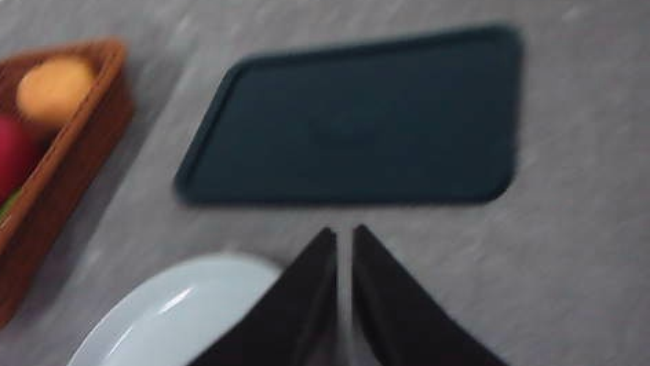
The left-right offset of the plate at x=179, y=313 with respect to the end effector is 0.106 m left.
On the wrist cam picture, the plate is away from where the fingers aim, vertically, by 0.205 m down.
In the pointing direction, the distance still to close between the jaws and the plate is 0.224 m.
